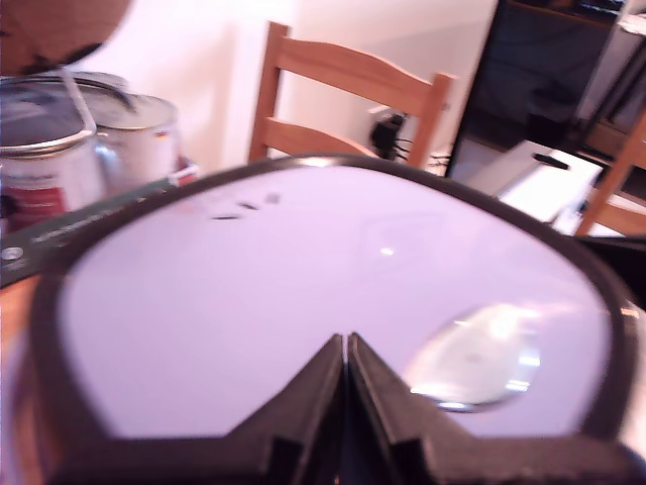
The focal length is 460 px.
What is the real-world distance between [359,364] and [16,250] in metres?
0.452

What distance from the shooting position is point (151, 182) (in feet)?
1.743

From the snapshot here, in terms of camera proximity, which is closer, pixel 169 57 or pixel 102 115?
pixel 102 115

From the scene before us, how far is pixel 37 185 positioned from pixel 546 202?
4.755ft

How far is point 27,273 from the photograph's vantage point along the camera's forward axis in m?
0.458

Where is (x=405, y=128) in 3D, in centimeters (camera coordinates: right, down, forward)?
(23.1, -33.2, 134.7)

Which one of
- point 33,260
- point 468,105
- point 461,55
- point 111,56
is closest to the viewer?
point 33,260

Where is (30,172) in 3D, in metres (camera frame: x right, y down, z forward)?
(-0.275, -0.064, 0.427)

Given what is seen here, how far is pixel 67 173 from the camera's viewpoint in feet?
1.465

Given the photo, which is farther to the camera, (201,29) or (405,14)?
(405,14)

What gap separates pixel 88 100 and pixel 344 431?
1.768 feet

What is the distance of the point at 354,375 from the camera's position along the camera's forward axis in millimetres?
107

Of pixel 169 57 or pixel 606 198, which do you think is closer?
pixel 169 57

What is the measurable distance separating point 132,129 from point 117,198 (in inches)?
3.05

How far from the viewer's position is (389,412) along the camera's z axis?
0.086 m

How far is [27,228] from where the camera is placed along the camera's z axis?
441mm

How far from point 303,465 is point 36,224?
1.534 ft

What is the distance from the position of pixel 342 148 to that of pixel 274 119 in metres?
0.147

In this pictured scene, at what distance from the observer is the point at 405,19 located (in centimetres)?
112.2

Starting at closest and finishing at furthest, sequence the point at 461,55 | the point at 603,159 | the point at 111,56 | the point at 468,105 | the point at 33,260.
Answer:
the point at 33,260
the point at 111,56
the point at 468,105
the point at 461,55
the point at 603,159

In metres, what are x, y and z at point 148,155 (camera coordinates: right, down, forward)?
(-0.198, -0.096, 0.511)

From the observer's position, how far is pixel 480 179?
1564mm

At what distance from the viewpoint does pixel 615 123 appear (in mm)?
2468
